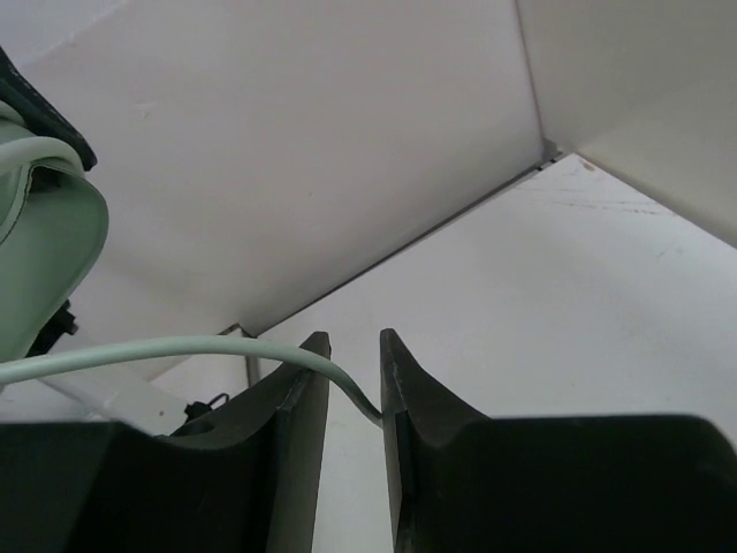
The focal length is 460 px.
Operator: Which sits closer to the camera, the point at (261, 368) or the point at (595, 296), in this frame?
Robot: the point at (595, 296)
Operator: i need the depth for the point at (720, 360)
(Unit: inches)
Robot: 19.4 inches
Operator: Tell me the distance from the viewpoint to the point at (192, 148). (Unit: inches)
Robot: 28.2 inches
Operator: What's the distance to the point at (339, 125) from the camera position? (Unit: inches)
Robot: 30.5 inches
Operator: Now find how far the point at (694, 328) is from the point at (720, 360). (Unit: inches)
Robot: 1.8 inches
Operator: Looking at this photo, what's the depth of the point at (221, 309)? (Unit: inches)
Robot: 35.9 inches
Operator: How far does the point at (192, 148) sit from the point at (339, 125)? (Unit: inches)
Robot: 9.5 inches
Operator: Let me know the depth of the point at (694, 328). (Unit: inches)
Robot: 20.7 inches
